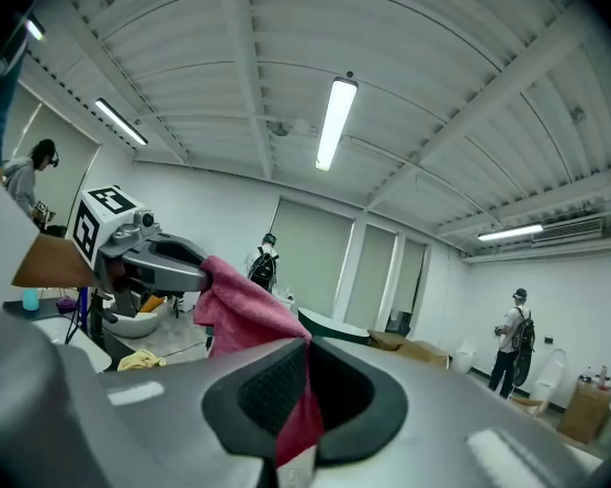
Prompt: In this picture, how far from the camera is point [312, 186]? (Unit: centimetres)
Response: Maybe 308.1 centimetres.

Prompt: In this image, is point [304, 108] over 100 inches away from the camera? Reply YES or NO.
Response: NO.

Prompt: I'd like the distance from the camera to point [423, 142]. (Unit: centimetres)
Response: It's about 150.2 centimetres away.

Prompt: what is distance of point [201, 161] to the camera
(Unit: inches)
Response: Close to 118.7 inches.

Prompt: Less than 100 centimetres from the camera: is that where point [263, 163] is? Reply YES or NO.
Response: NO.

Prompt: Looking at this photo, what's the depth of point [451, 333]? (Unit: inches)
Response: About 119.6 inches from the camera.

